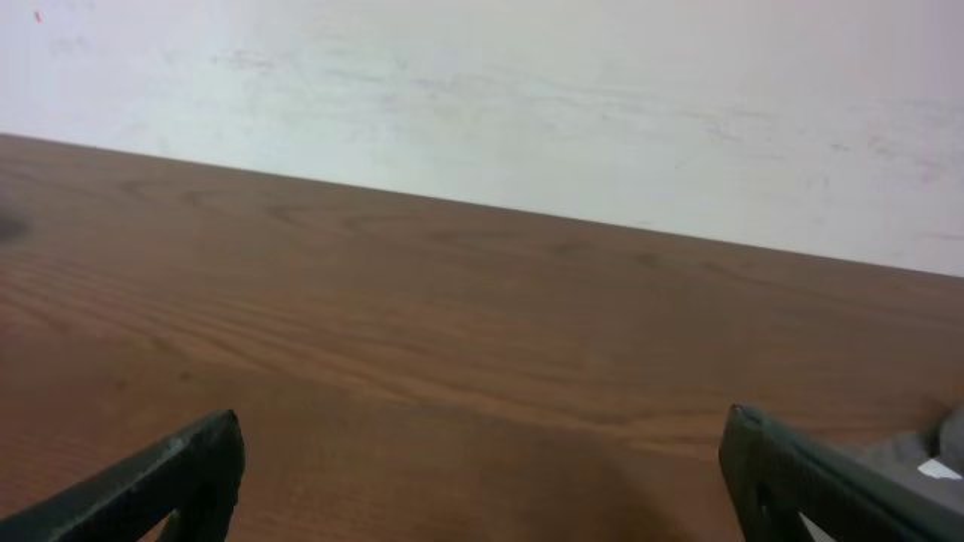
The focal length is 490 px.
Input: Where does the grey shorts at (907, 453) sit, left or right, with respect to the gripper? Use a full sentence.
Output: In the photo, the grey shorts at (907, 453) is found to the right of the gripper.
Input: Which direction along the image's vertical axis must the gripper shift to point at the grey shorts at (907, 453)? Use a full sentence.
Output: Aiming the end effector at the grey shorts at (907, 453) requires, in the camera image, a move down.
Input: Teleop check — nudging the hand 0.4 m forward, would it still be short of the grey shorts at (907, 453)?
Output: no
